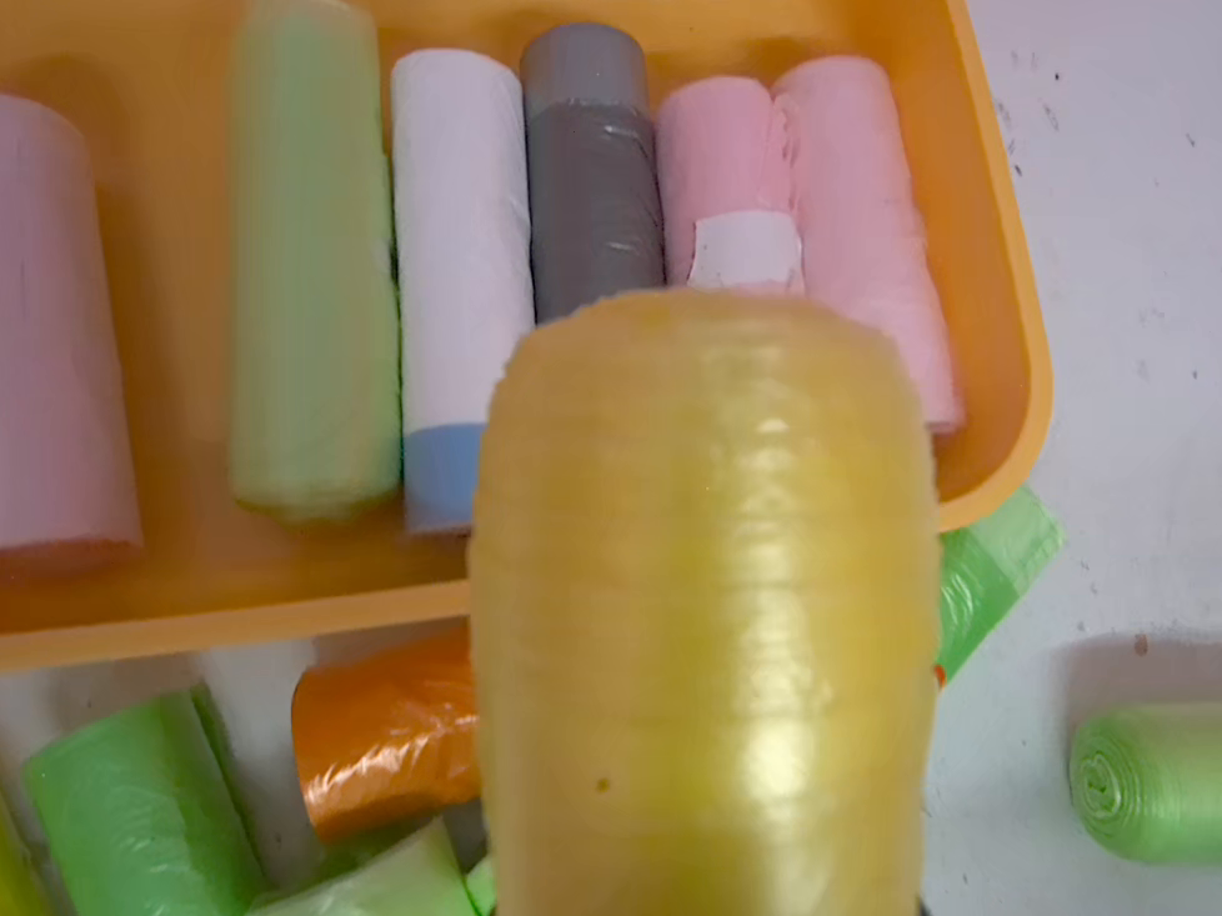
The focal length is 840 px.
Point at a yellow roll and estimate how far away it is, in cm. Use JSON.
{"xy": [707, 485], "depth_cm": 5.8}
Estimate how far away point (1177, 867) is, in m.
0.307
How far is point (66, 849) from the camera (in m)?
0.214
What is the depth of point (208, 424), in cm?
27.4
